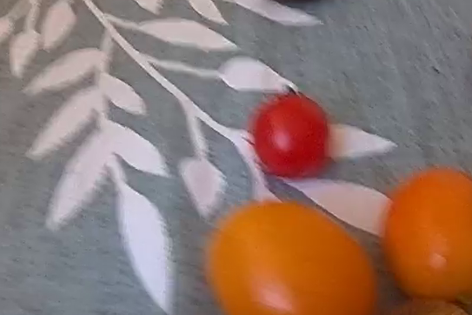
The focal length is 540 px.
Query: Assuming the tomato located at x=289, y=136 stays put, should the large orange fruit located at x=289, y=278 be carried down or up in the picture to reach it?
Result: up
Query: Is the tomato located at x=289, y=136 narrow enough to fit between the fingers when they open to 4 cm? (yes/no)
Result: yes
